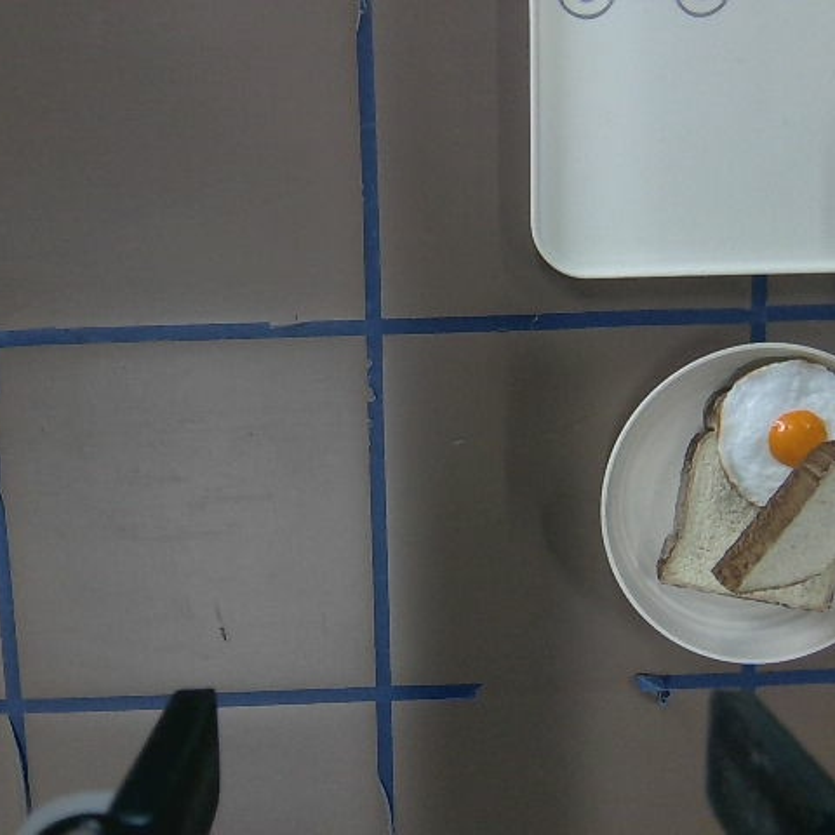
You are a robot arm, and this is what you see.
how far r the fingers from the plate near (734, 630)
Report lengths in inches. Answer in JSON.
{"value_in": 17}
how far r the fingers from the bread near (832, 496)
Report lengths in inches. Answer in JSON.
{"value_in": 13}
